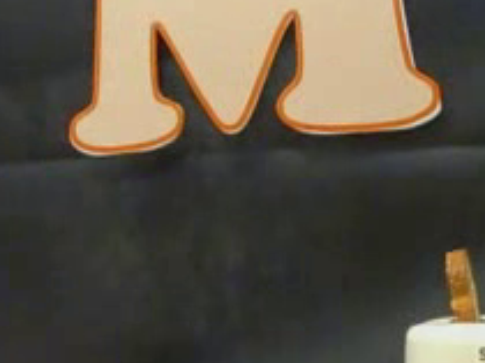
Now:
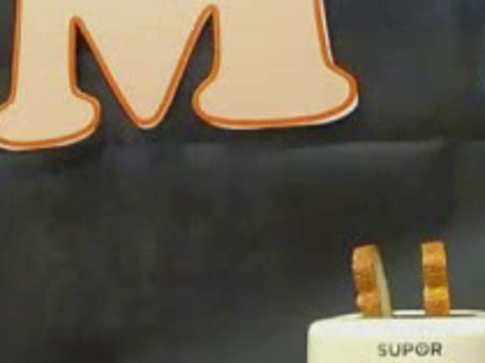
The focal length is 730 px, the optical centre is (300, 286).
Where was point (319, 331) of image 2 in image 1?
[418, 336]
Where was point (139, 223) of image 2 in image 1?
[225, 228]
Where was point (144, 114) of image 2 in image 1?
[228, 119]
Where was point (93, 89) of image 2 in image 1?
[176, 94]
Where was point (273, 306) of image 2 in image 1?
[360, 310]
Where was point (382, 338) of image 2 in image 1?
[482, 342]
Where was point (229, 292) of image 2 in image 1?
[315, 296]
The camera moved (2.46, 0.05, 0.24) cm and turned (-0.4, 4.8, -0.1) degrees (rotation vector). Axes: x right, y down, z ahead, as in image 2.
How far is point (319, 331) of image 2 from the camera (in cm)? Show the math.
In image 1: (418, 336)
Lens distortion: too large to triangulate
Depth ≈ 43.9 cm
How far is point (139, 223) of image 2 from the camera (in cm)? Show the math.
In image 1: (225, 228)
Lens distortion: too large to triangulate
Depth ≈ 73.0 cm
